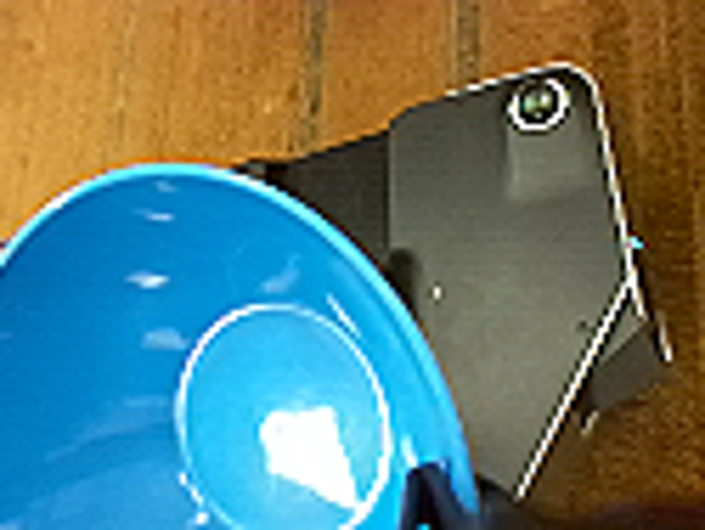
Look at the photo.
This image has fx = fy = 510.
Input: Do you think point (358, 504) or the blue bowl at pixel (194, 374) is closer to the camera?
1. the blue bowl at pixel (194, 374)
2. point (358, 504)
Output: 2
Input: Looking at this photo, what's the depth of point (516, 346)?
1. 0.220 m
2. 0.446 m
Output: 2
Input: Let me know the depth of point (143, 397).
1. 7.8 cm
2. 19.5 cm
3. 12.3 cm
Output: 2
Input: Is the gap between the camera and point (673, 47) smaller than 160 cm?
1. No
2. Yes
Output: 2
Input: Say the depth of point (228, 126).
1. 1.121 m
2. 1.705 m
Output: 1
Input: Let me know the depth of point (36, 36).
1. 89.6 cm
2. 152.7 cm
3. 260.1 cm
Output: 2
